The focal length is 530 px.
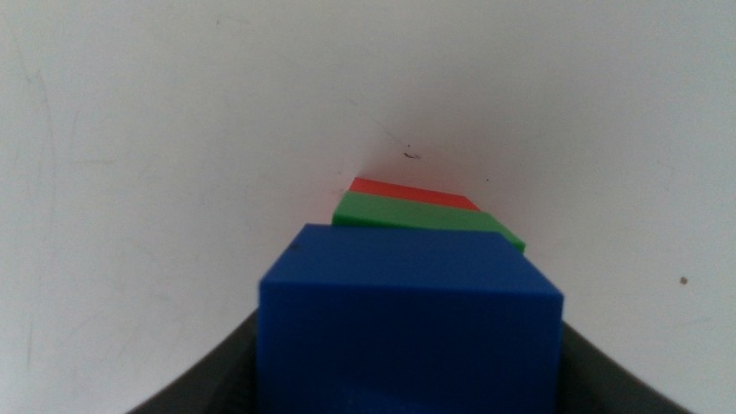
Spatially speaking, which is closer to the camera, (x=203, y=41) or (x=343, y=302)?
(x=343, y=302)

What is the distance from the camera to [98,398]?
24.4cm

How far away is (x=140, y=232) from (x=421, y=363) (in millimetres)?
183

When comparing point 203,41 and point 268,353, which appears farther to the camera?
point 203,41

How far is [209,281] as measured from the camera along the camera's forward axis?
0.779 feet

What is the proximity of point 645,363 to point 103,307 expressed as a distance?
24.5 centimetres

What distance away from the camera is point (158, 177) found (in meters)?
0.231

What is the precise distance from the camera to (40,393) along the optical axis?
0.244 metres

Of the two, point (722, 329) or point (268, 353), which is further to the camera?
point (722, 329)

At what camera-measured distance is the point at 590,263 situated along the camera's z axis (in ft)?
0.773

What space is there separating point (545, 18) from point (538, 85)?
2.7 centimetres

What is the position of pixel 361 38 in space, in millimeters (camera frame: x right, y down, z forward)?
(-3, -70, 223)

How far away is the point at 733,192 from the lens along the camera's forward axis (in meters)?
0.231

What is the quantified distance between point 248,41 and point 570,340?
178 millimetres

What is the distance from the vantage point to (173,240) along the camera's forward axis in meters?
0.235

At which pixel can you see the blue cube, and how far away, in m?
(412, 313), 0.088 m

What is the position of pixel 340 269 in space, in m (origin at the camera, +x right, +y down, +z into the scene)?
(-0.005, 0.011, 0.096)

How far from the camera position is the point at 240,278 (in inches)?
9.34
